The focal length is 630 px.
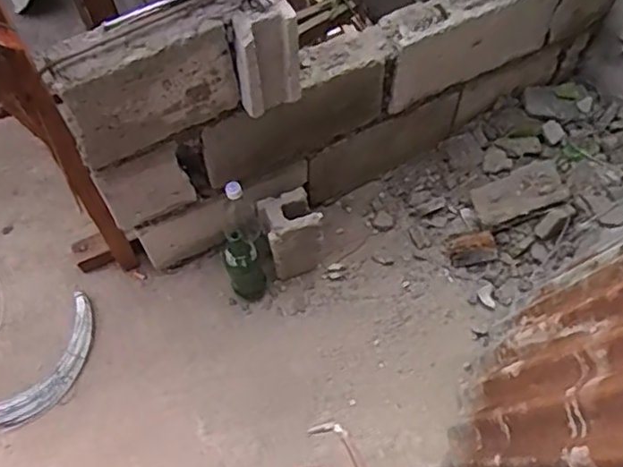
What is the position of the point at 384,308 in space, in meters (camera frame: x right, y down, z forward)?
(0.168, 0.173, 1.463)

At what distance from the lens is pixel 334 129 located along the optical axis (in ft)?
4.453

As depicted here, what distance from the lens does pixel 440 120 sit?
153.4 centimetres

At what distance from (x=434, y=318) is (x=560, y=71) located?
29.40 inches

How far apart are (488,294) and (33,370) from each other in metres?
1.064

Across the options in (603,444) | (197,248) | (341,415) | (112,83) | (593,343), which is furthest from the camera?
(197,248)

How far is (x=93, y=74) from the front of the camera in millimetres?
965

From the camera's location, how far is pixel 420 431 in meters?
1.301

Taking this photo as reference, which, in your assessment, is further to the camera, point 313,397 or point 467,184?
point 467,184

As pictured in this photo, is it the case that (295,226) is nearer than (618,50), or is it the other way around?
(295,226)

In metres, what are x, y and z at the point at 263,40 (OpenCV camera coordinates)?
(-0.079, -0.316, 1.023)

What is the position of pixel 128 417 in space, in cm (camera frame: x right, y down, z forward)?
(-40.4, 40.6, 137.8)

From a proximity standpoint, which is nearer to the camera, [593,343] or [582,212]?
[593,343]

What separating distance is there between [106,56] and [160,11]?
0.381 ft

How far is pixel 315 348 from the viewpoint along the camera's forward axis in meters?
1.424

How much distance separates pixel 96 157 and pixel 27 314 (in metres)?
0.616

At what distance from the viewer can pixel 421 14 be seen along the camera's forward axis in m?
1.302

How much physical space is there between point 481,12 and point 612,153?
0.523 metres

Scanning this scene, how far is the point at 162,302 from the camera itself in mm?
1490

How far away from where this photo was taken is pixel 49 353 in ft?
4.803

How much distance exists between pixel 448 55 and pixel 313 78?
32.3cm

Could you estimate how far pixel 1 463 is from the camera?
132.9 cm

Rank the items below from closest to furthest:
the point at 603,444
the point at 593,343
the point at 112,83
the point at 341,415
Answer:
the point at 603,444, the point at 593,343, the point at 112,83, the point at 341,415
